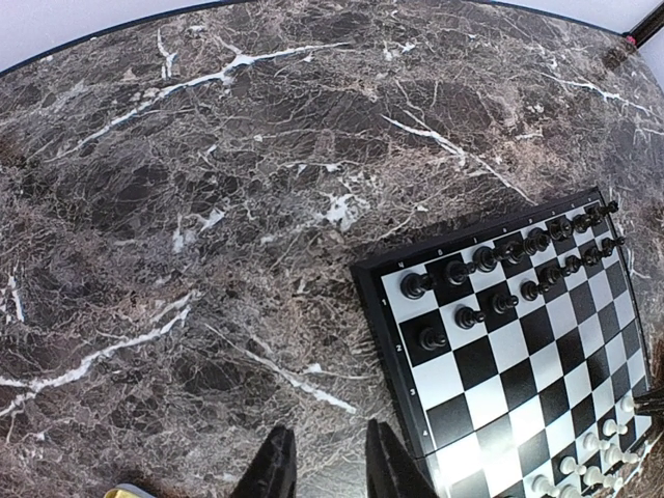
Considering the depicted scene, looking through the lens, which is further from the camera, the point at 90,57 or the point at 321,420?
the point at 90,57

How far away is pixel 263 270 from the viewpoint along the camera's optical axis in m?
0.24

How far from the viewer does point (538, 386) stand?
0.23 meters

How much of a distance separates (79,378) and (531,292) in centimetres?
34.0

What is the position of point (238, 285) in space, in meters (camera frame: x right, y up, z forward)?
(-0.057, -0.024, 0.234)

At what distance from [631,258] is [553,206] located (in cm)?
15.1

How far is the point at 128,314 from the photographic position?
218mm

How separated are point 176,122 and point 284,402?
8.80 inches

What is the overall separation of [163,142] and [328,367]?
0.21m

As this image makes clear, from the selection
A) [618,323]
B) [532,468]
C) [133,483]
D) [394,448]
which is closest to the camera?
[394,448]

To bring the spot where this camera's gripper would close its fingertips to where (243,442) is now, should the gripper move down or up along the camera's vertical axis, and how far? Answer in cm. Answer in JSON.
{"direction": "down", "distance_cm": 7.4}

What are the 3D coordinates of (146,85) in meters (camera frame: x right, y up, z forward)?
(-0.152, 0.142, 0.259)

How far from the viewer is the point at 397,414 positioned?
8.84 inches

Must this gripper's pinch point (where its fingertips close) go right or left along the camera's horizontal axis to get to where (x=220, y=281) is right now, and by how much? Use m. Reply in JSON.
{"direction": "left", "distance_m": 0.072}

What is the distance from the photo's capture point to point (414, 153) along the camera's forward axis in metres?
0.28

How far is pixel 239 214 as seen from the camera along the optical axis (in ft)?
0.81

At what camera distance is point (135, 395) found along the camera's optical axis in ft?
0.68

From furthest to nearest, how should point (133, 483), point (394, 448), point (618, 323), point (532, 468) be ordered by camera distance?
point (618, 323)
point (532, 468)
point (133, 483)
point (394, 448)

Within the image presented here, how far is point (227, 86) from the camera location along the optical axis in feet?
0.88

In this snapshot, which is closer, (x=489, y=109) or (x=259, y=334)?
(x=259, y=334)

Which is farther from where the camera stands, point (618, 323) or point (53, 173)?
point (618, 323)

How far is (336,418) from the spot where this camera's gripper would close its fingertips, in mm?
143

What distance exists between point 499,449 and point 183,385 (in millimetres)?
232

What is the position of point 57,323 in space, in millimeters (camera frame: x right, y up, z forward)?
(-195, -54, 207)

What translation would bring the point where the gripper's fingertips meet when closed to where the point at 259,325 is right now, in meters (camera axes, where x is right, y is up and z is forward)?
(-0.044, 0.004, 0.138)

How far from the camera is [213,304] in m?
0.23

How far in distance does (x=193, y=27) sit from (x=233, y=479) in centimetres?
38.2
